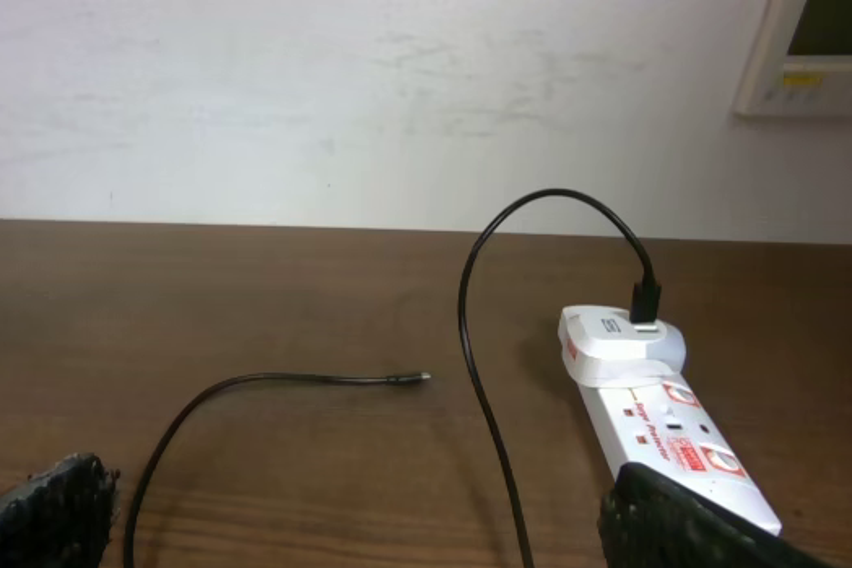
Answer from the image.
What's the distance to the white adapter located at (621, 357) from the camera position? 32.9 cm
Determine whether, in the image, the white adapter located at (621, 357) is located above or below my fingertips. Above
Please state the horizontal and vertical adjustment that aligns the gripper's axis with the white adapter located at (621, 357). Right: 16.1 cm / down: 10.3 cm
